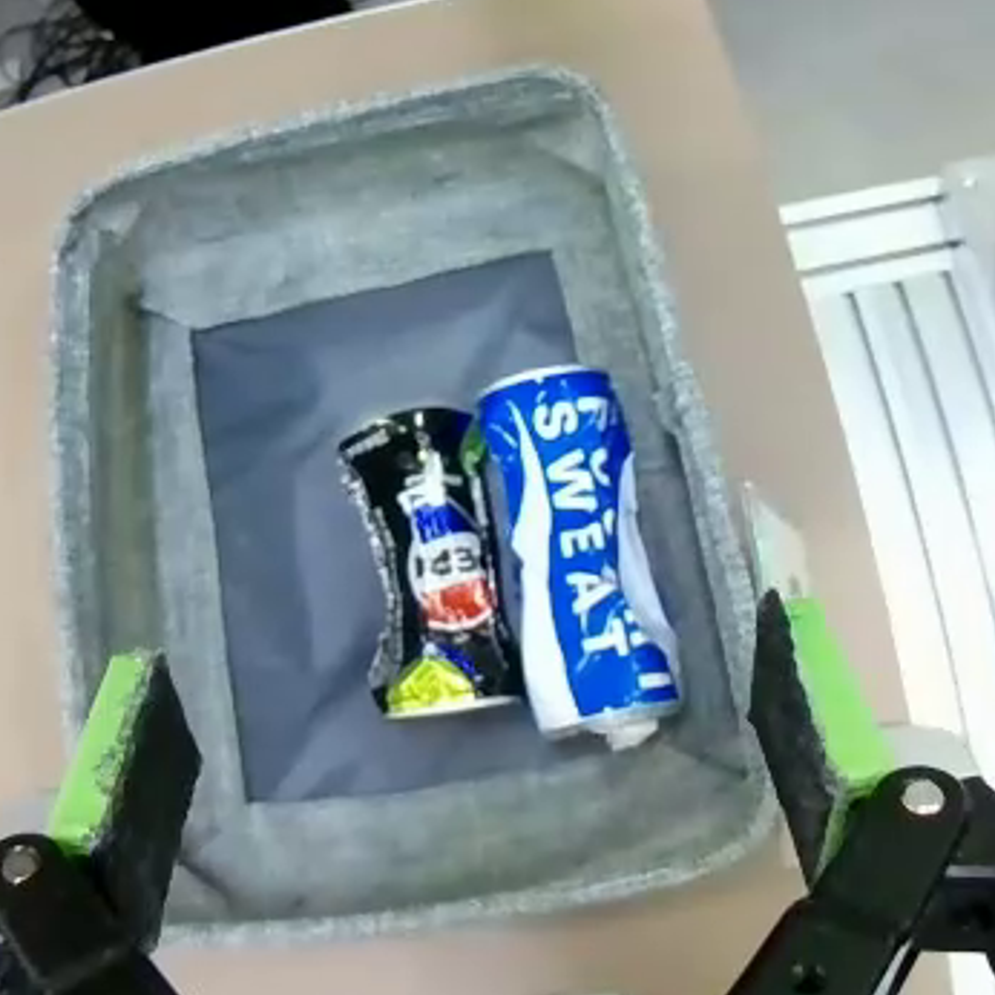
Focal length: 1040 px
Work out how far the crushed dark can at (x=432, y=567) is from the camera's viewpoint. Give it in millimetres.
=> 352 mm.
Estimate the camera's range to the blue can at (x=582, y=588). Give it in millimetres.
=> 339 mm.
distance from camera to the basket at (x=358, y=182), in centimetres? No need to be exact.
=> 43 cm.
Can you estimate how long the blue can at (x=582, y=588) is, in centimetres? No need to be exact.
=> 13 cm.
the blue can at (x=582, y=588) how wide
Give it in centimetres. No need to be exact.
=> 4 cm.
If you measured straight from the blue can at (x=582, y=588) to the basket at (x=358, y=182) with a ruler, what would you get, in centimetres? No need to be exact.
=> 19 cm.
